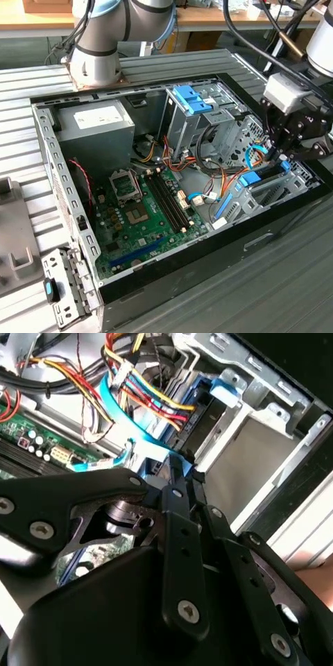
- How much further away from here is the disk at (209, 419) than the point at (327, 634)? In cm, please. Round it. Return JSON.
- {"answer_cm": 9}
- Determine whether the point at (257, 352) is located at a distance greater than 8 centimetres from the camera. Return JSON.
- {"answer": true}
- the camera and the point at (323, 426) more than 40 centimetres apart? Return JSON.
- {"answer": false}
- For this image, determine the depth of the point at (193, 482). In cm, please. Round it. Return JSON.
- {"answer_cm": 14}
